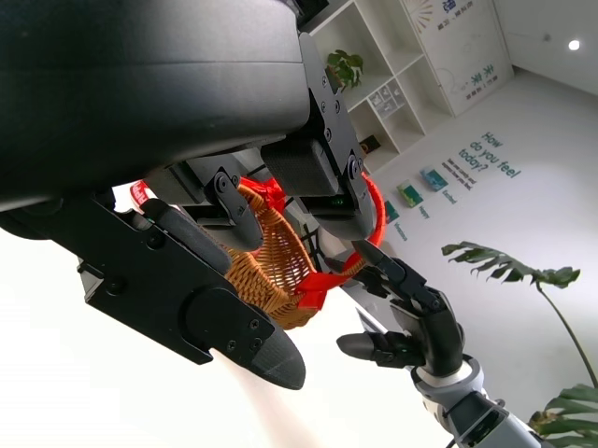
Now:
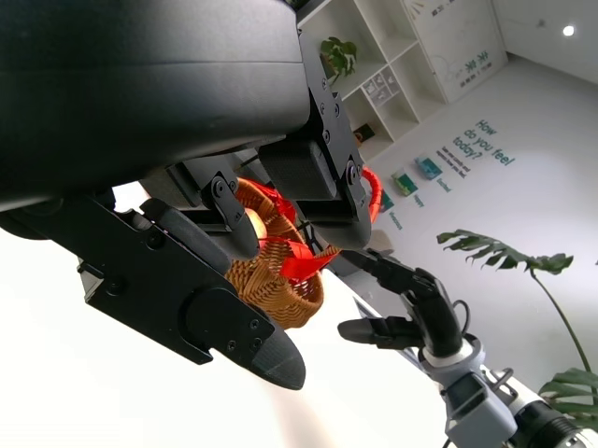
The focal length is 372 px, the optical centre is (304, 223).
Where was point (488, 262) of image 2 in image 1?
[493, 275]
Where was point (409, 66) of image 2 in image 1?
[415, 79]
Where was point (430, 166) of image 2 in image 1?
[435, 178]
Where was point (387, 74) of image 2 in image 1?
[393, 86]
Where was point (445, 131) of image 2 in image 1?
[450, 142]
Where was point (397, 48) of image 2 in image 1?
[403, 61]
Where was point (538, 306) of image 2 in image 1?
[544, 320]
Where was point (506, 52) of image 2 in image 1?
[512, 66]
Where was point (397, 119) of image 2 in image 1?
[403, 130]
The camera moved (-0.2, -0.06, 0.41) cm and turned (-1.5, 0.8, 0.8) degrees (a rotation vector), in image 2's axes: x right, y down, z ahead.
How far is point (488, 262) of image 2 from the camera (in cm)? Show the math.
Same point in image 1: (493, 275)
Lens distortion: small
Corrected for the turn = (493, 275) rotated by (1.5, -0.8, -0.8) degrees = (487, 262)
Shift in x = 487 - 488 = -1 px, too small to triangulate
Depth ≈ 171.1 cm
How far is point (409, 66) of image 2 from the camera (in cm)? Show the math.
Same point in image 1: (415, 79)
Lens distortion: small
Corrected for the turn = (415, 79) rotated by (1.5, -0.8, -0.8) degrees = (408, 67)
Shift in x = 408 - 409 = -1 px, too small to triangulate
Depth ≈ 374.4 cm
